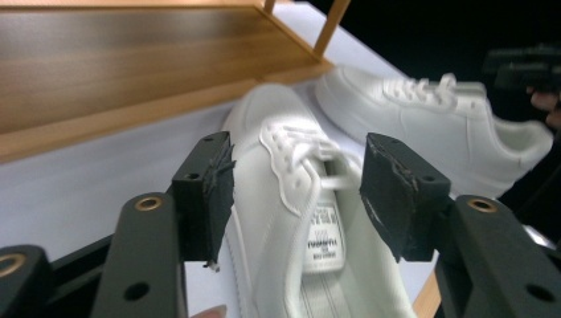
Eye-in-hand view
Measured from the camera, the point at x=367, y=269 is 19 cm away.
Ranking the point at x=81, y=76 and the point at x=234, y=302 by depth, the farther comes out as the point at x=81, y=76.
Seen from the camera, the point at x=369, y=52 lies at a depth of 60 cm.
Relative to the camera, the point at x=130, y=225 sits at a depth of 7 cm.
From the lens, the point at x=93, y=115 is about 26 cm away.
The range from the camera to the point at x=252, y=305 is 17 cm.
